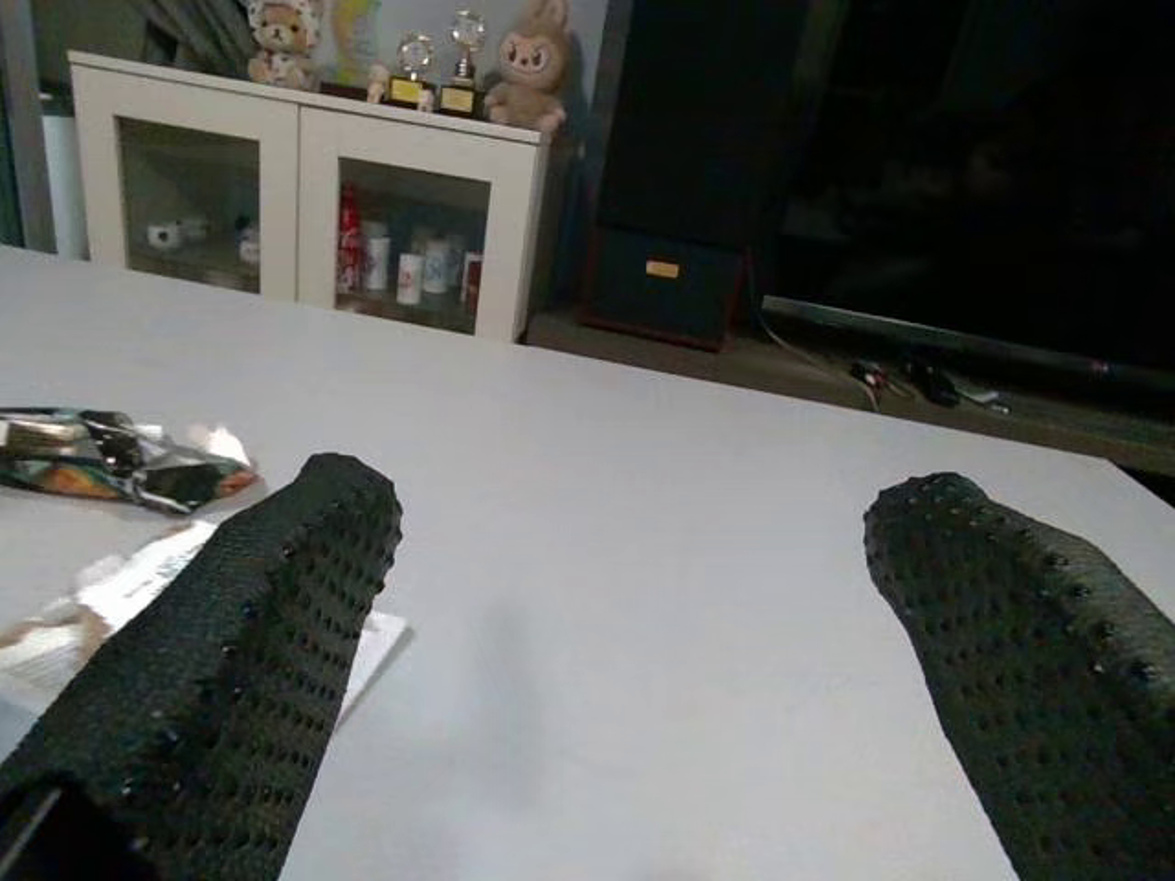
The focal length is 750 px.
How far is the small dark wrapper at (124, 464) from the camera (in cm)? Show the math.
Real size: about 3.6 cm
Edges: (119, 498), (131, 422)
Apparent size = sqrt((131 - 119)^2 + (498 - 422)^2) = 77 px
Depth = focal length * real size / apparent size = 750 * 3.6 / 77 = 35.1 cm
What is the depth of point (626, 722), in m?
0.265
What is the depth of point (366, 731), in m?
0.241
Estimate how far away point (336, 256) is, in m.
1.167
